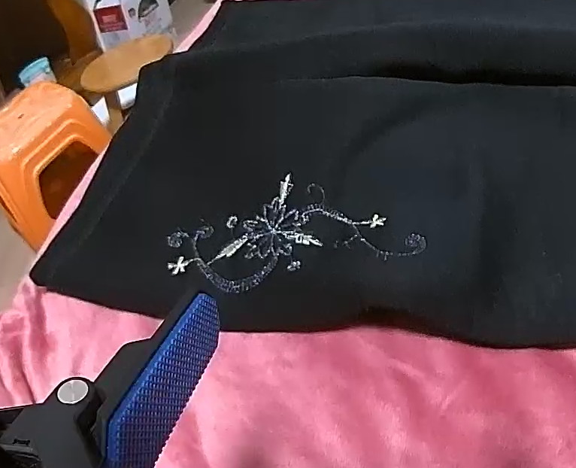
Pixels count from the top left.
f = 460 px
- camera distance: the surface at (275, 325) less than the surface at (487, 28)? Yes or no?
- yes
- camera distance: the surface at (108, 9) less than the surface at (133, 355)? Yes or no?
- no
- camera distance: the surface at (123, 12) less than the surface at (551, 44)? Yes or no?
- no
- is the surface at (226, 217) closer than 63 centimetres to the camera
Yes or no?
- yes
